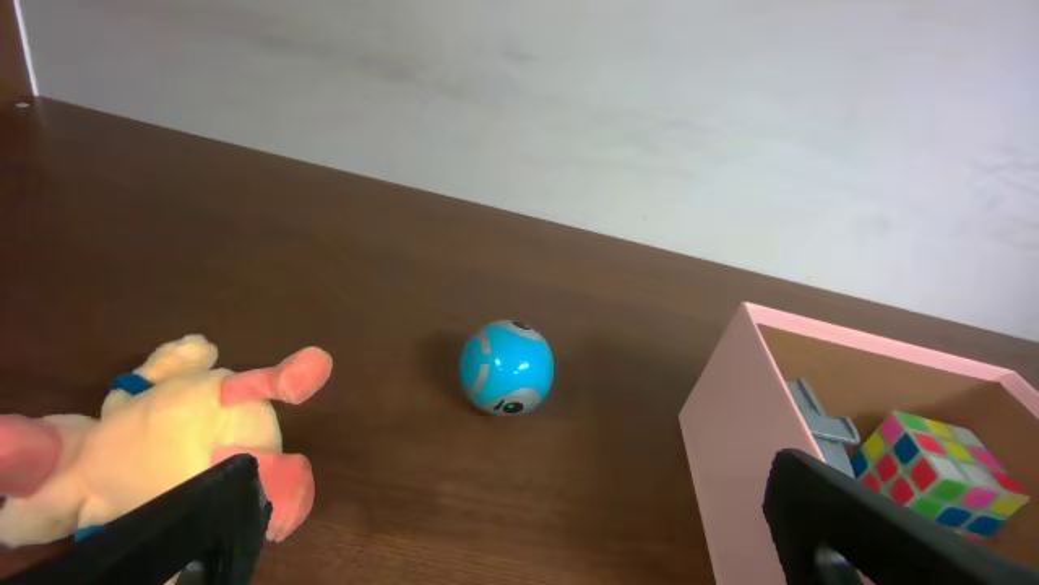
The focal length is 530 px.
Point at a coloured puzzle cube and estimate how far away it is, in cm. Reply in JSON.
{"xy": [932, 472], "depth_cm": 31.0}
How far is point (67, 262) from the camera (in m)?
0.366
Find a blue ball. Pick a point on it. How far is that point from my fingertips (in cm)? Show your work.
Where the fingertips would meet: at (516, 480), depth ≈ 9.5 cm
Blue ball: at (507, 366), depth ≈ 31.0 cm
Ahead = object depth − fingertip depth = 31.0 − 9.5 = 21.5 cm
Right of the fingertips ≈ -0.8 cm
Down from the fingertips ≈ 0.9 cm
Distance = √(ahead² + right² + down²) = √(21.5² + (-0.8)² + 0.9²) = 21.5 cm
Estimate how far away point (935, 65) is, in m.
0.521
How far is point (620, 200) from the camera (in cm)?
61.1
